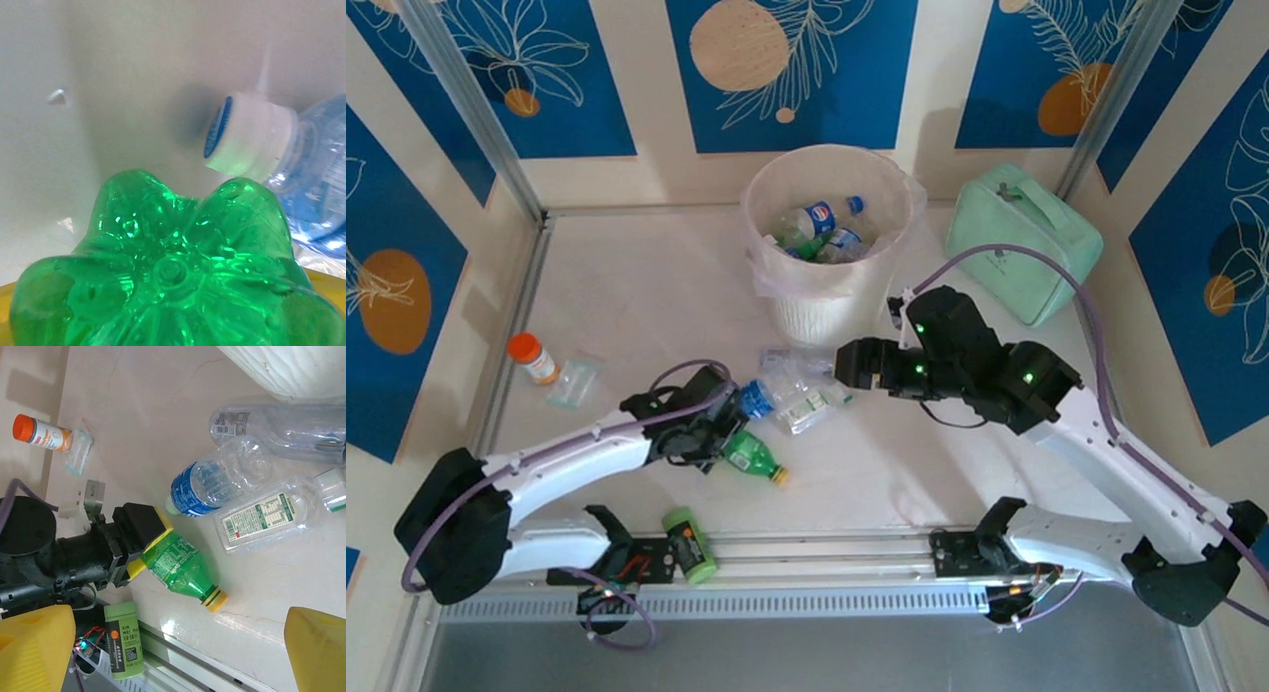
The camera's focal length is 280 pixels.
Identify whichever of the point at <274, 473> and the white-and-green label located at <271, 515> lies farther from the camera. the point at <274, 473>
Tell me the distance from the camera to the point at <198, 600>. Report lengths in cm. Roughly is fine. around 39 centimeters
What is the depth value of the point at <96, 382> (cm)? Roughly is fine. around 59 centimeters
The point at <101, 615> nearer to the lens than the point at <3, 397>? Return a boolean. true
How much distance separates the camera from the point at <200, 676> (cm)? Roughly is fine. around 38 centimeters
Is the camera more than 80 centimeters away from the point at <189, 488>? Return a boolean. false
